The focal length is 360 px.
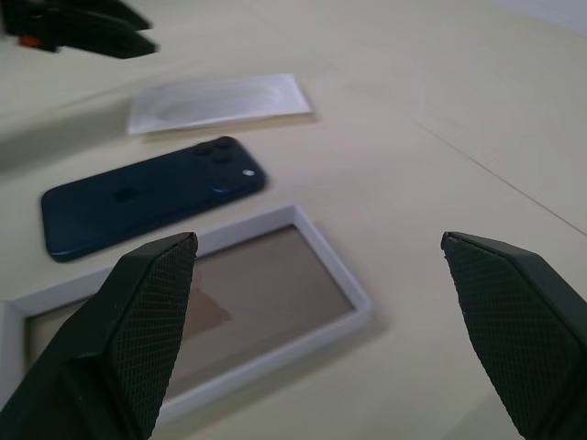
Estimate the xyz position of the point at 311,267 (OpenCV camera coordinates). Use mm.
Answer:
(14, 29, 221)

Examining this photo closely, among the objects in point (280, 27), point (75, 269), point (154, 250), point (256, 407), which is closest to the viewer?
point (154, 250)

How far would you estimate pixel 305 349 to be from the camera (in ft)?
0.592

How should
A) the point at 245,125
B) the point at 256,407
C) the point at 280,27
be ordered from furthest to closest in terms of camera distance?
the point at 280,27 → the point at 245,125 → the point at 256,407

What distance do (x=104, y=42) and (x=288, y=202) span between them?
180mm

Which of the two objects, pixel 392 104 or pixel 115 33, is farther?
pixel 392 104

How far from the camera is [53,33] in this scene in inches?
9.70

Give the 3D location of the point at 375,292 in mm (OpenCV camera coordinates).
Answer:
(49, 41, 205)

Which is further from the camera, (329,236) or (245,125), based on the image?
(245,125)

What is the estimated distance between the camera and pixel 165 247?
3.24 inches

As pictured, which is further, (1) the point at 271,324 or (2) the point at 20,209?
(2) the point at 20,209

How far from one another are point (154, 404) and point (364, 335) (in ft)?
0.445

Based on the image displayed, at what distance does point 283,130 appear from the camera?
1.101 feet

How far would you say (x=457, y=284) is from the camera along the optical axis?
95mm

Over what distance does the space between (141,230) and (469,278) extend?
21.5 centimetres

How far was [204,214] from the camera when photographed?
26.1 cm

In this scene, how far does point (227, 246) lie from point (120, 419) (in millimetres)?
177

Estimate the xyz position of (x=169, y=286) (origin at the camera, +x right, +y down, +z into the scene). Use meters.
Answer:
(-0.026, 0.015, 0.080)

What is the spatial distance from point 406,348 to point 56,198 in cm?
25.3

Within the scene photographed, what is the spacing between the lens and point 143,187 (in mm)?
268

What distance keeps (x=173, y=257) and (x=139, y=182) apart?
20.8 centimetres

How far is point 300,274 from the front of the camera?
21.8 centimetres

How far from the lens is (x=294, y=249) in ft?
0.763
